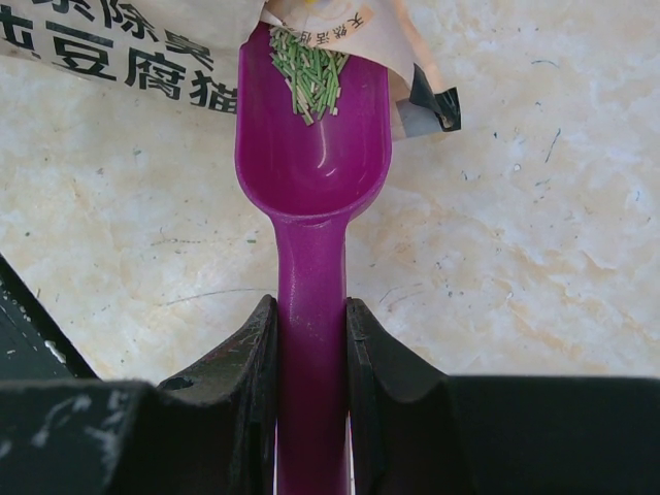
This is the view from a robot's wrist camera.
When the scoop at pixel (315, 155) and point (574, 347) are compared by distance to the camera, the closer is the scoop at pixel (315, 155).
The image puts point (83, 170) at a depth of 26.3 cm.
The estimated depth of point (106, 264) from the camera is 26.3 cm.
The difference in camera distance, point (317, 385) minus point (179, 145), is -13.8 cm.
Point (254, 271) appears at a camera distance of 26.4 cm.
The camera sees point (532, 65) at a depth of 26.5 cm.
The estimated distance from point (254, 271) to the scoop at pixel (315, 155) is 11.3 cm.
